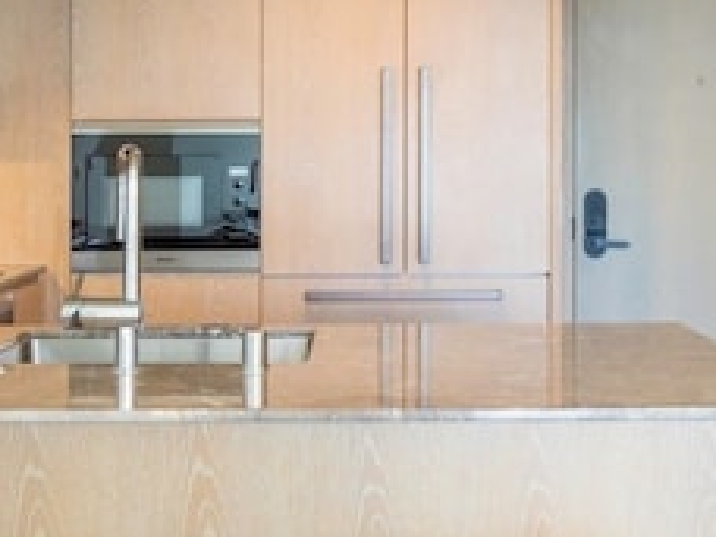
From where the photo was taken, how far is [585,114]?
185 inches

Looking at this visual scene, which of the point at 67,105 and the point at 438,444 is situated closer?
the point at 438,444

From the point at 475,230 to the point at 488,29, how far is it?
63 cm

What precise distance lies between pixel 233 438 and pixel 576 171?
3.04 m

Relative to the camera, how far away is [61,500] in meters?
1.87

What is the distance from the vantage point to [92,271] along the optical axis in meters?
3.99

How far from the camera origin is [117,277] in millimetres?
3980

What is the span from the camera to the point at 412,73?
12.9ft

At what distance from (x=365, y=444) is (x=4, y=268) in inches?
90.3

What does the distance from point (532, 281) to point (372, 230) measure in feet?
1.71

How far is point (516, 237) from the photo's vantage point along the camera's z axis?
3.99 meters

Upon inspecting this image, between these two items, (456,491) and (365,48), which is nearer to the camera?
(456,491)

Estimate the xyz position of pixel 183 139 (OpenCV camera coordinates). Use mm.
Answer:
(-551, -407, 3949)

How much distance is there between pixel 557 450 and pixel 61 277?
2422 mm

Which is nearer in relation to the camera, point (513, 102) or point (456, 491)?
point (456, 491)

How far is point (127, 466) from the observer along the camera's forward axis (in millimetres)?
1877

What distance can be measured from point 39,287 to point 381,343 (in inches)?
75.7

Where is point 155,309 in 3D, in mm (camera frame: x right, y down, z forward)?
(-641, 126, 3983)

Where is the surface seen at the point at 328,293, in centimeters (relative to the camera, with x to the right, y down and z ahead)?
(-10, 8, 398)

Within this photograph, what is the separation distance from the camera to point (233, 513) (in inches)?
74.7

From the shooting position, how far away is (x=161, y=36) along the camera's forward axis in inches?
153
